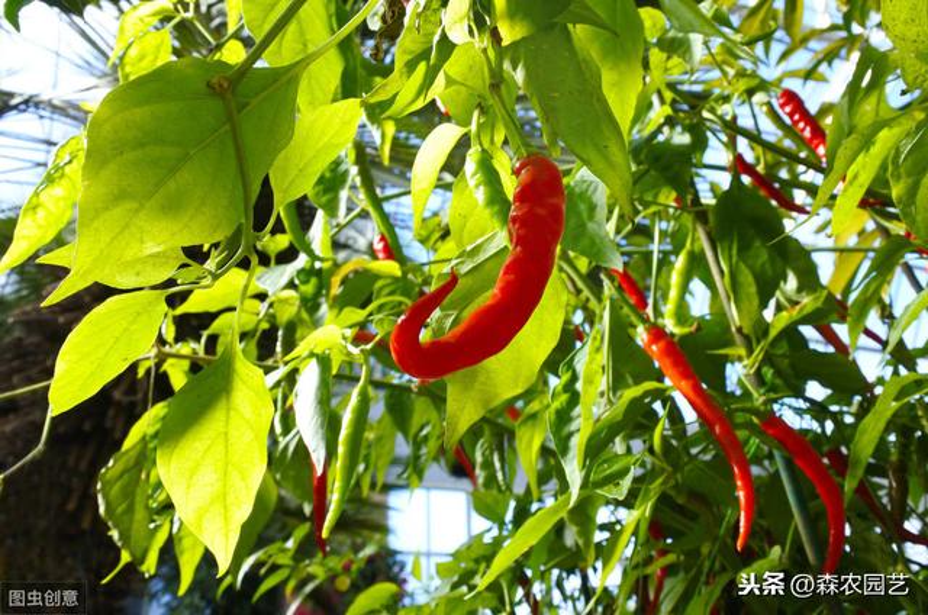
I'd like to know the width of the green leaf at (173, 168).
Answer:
The real-world width of the green leaf at (173, 168) is close to 0.062 m.
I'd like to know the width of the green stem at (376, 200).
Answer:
The real-world width of the green stem at (376, 200) is close to 0.008 m.
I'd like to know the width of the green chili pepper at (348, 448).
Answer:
The real-world width of the green chili pepper at (348, 448) is close to 0.011 m.
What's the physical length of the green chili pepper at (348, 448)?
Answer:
The actual length of the green chili pepper at (348, 448) is close to 0.086 m.
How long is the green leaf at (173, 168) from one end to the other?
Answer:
A ruler laid along the green leaf at (173, 168) would read about 0.109 m.
